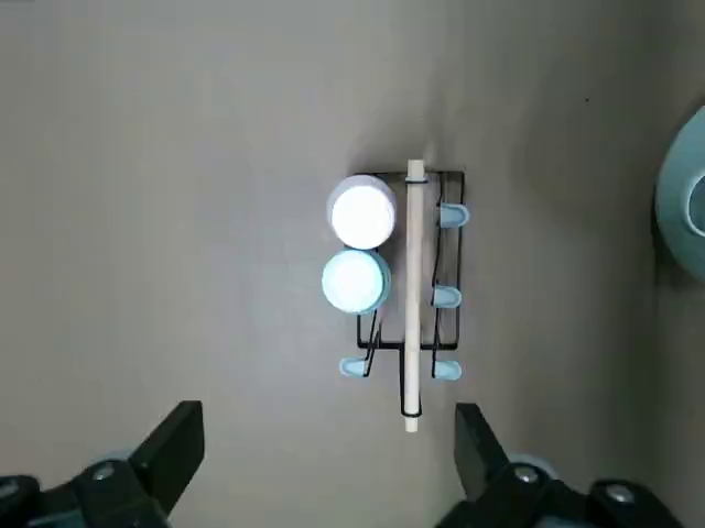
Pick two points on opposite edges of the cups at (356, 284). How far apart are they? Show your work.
Real size ≈ 5.9 cm
Endpoints: (356, 250), (356, 314)
Size in pixels = 314 − 250 = 64 px
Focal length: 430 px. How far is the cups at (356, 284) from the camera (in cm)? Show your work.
Distance = focal length × real size ÷ size in pixels = 430 × 5.9 ÷ 64 = 39.6 cm
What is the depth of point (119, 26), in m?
0.509
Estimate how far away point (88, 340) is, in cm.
60.5
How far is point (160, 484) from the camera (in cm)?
11.1
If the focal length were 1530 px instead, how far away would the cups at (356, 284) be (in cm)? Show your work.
Distance = focal length × real size ÷ size in pixels = 1530 × 5.9 ÷ 64 = 141.0 cm
